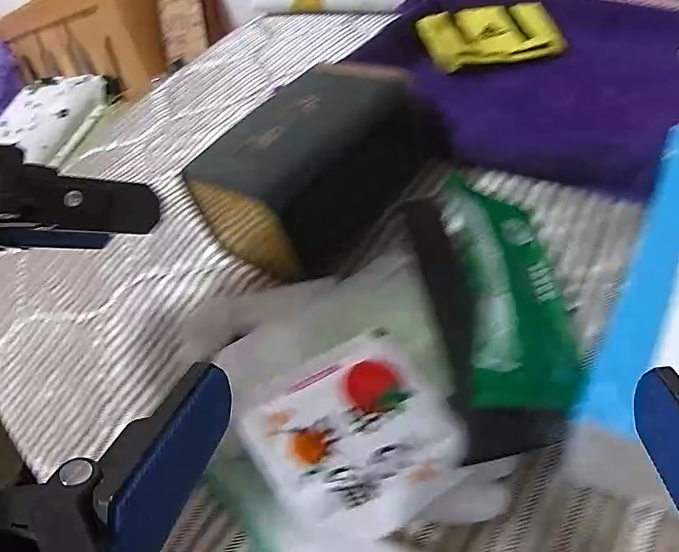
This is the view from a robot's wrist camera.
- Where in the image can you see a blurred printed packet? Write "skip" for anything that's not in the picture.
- (351, 423)
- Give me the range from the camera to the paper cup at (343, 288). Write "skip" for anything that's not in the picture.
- skip
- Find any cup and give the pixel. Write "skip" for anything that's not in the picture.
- skip
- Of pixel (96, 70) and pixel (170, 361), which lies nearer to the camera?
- Pixel (170, 361) is nearer the lens.
